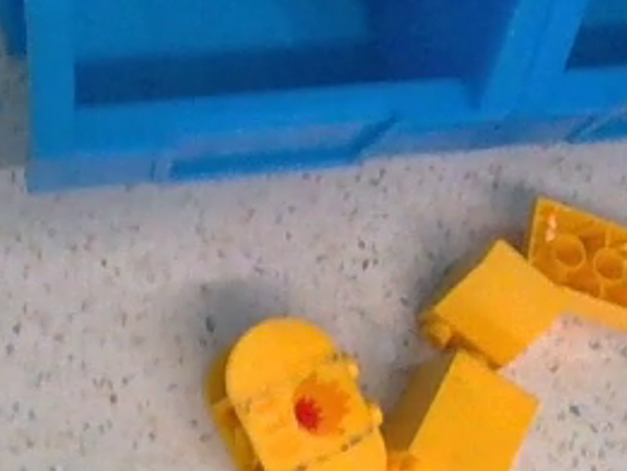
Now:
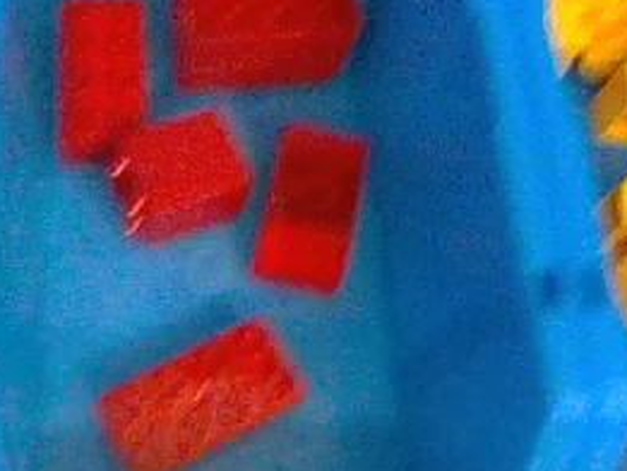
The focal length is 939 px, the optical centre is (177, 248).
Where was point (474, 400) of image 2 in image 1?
out of view
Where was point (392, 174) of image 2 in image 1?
out of view
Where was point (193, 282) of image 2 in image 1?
out of view
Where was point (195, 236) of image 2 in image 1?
out of view
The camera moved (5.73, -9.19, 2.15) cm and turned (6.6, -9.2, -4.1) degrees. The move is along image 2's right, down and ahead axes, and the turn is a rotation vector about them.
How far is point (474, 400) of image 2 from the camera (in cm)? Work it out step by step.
Same point in image 1: out of view, so can't triangulate
Depth by eye ≈ 26.4 cm
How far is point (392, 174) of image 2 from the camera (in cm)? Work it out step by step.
Same point in image 1: out of view, so can't triangulate
Depth by eye ≈ 33.3 cm
